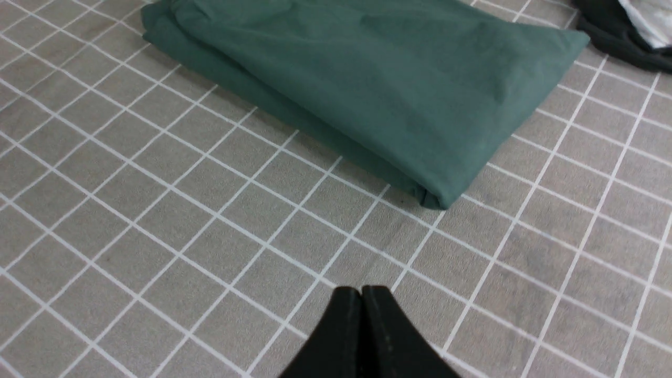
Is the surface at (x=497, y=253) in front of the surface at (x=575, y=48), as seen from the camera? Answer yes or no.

Yes

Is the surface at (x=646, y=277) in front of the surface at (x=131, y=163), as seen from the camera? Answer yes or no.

Yes

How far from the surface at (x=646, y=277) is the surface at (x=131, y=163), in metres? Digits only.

0.407

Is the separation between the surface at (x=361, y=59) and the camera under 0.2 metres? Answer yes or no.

No

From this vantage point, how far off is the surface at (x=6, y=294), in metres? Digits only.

0.348

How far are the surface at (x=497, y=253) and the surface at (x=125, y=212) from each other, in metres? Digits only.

0.288

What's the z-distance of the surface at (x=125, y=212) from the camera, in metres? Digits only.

0.381

